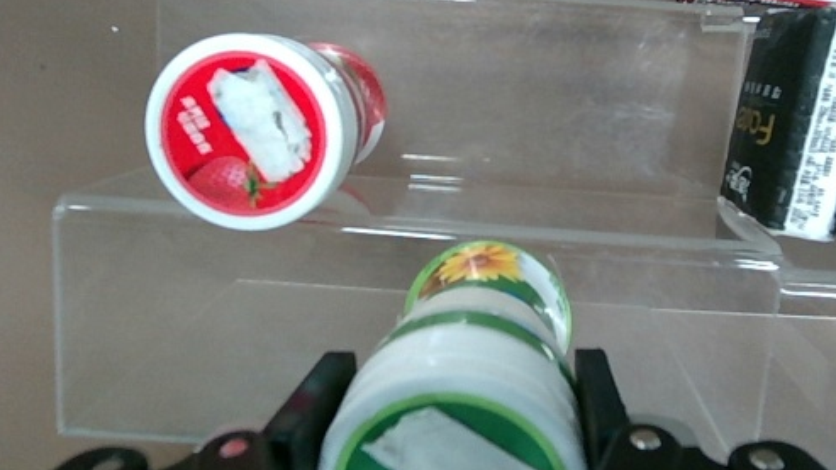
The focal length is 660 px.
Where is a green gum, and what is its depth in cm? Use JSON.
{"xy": [465, 425], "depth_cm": 12.2}
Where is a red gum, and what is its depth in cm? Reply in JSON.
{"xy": [261, 128], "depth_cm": 17.7}
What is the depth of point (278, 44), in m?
0.175
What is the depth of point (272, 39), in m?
0.176
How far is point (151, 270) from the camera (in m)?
0.211
